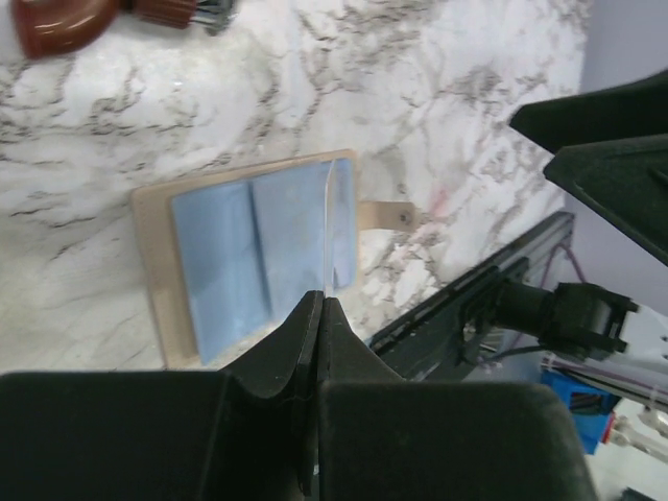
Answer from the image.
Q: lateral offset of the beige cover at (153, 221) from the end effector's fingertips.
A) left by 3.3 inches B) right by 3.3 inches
A)
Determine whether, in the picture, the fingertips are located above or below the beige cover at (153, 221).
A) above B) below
B)
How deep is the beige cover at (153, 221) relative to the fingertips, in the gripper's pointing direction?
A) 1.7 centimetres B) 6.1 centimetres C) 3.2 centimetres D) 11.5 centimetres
B)
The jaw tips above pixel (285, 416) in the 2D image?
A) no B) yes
B)
